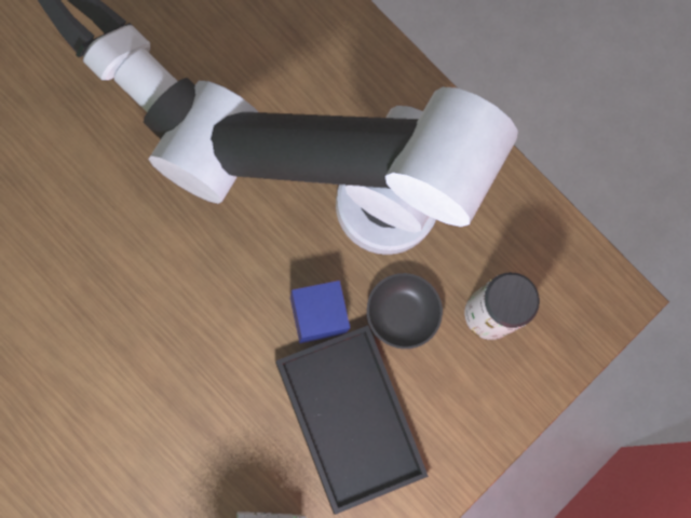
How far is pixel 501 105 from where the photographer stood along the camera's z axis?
7.507 feet

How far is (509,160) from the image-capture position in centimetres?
150.0

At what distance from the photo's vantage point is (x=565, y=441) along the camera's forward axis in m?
2.175

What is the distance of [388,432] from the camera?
1.417 metres

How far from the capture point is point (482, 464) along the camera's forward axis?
1.424 metres

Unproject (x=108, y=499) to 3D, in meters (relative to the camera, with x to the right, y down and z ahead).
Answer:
(-0.282, 0.286, 1.373)

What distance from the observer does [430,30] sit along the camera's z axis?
2.303 metres

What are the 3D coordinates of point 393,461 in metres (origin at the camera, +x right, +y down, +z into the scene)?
(0.059, 0.247, 1.411)

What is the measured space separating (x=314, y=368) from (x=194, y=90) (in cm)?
36.8

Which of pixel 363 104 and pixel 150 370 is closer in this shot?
pixel 150 370

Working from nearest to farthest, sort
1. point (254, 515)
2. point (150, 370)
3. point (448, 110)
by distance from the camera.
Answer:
1. point (448, 110)
2. point (254, 515)
3. point (150, 370)

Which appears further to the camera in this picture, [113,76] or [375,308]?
[375,308]

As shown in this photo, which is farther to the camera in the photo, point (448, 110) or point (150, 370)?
point (150, 370)

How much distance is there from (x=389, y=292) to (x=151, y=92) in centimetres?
38.2

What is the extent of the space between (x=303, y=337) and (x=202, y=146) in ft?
0.844

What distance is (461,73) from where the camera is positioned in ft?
7.521

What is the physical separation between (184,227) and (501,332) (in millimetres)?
414

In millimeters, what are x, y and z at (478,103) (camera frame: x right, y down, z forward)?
(133, -156, 1152)

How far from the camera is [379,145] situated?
1.191 m

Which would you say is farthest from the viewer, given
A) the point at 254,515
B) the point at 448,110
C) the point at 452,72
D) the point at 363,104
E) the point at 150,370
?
the point at 452,72

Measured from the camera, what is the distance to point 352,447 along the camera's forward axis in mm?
1409

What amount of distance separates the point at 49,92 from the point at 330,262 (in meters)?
0.416

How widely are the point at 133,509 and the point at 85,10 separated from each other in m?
0.598
